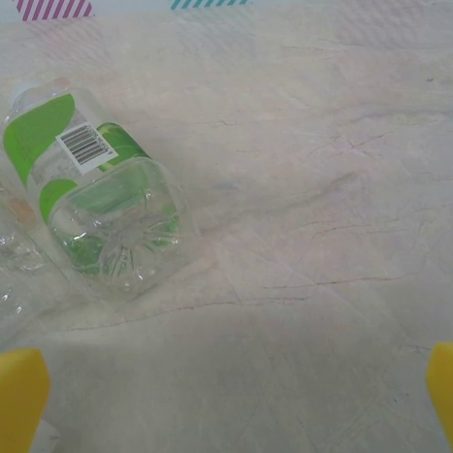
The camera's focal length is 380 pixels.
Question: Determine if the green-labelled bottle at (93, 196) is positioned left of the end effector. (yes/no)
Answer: Yes.

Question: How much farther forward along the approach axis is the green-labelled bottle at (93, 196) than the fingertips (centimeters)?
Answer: Around 7.4 centimeters.

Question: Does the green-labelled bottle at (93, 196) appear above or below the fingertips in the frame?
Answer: Above.

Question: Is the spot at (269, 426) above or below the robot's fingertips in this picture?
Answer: Below.

